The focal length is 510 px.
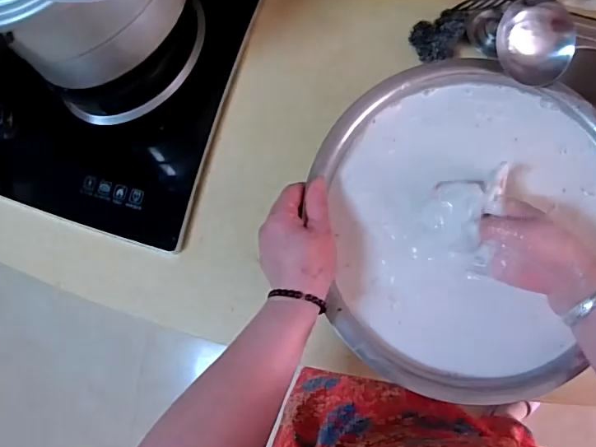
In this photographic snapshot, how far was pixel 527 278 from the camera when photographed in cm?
40.4

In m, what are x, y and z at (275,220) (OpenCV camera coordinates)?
(-0.020, -0.002, 0.453)

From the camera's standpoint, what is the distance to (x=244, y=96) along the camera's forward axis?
2.101 feet

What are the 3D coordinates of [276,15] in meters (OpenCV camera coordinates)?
(-0.038, -0.282, 0.659)

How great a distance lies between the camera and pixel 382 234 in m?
0.48

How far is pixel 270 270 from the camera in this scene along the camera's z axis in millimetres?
451

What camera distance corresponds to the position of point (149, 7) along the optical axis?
48.8cm

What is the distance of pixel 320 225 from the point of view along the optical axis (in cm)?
44.5

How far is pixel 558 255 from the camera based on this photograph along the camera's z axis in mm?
378

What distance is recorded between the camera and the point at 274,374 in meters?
0.39

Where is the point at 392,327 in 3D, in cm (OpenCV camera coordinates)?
(8.5, 9.7, 46.1)

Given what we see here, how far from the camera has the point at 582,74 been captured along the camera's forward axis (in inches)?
27.23
